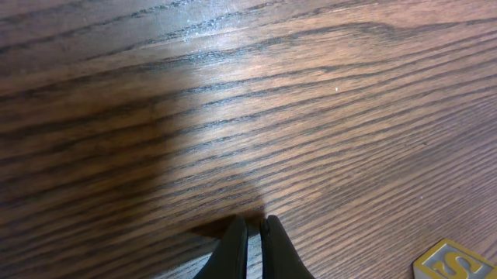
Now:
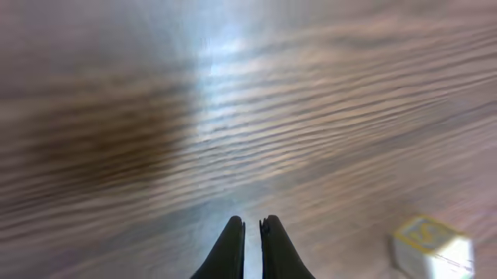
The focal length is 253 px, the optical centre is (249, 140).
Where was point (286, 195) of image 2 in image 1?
[294, 236]
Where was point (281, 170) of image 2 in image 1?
[288, 206]
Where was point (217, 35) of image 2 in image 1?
[199, 19]
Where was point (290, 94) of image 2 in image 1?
[303, 104]
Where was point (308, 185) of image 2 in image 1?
[321, 221]
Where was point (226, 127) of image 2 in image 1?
[215, 156]
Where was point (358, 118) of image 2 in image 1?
[384, 132]
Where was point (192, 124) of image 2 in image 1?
[163, 154]
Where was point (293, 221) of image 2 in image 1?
hidden
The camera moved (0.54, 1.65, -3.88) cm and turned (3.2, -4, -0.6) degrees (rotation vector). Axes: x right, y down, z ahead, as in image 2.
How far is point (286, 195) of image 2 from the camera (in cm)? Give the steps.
Same point in image 1: (294, 236)
Lens distortion: small
Without the rotation = (294, 236) rotated by (-3.2, 4, 0.6) degrees = (313, 255)
Disparity in y = 255 - 195 = 60 px
Pixels from centre = 255 - 140 = 115 px
Depth = (focal length · move down - pixels from centre · move ahead) / disparity = (253 · 1.65 - 115 · (-3.88)) / 60 = (417.45 - (-446.2)) / 60 = 863.65 / 60 = 14.4 cm
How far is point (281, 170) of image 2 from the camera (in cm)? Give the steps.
Same point in image 1: (288, 206)
Lens distortion: small
Without the rotation = (288, 206) rotated by (-3.2, 4, 0.6) degrees = (306, 223)
Disparity in y = 223 - 170 = 53 px
Pixels from centre = 223 - 140 = 83 px
Depth = (focal length · move down - pixels from centre · move ahead) / disparity = (253 · 1.65 - 83 · (-3.88)) / 53 = (417.45 - (-322.04)) / 53 = 739.49 / 53 = 14.0 cm
